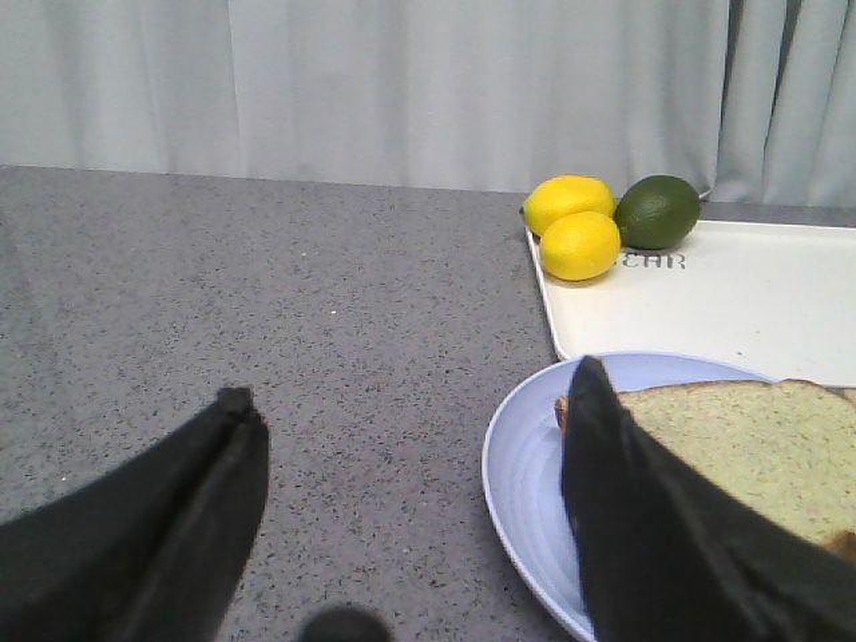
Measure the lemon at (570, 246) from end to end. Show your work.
Actual span ≈ 6.4 cm
Edges: (541, 246), (619, 246)
Span in the image = 619 - 541 = 78 px
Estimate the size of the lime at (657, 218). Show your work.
Actual span ≈ 6.6 cm
Edges: (657, 175), (657, 249)
Span in the image = 249 - 175 = 74 px
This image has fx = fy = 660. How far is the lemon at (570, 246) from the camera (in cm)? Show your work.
Depth = focal length * actual span / span in the image = 660 * 6.4 / 78 = 54.2 cm
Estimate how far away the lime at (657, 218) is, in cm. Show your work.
Depth = focal length * actual span / span in the image = 660 * 6.6 / 74 = 58.9 cm
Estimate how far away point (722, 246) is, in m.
0.623
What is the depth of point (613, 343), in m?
0.475
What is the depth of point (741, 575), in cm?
6.9
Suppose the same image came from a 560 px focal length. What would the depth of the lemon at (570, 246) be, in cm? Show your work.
Depth = focal length * actual span / span in the image = 560 * 6.4 / 78 = 45.9 cm
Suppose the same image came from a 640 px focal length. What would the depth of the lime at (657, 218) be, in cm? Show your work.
Depth = focal length * actual span / span in the image = 640 * 6.6 / 74 = 57.1 cm
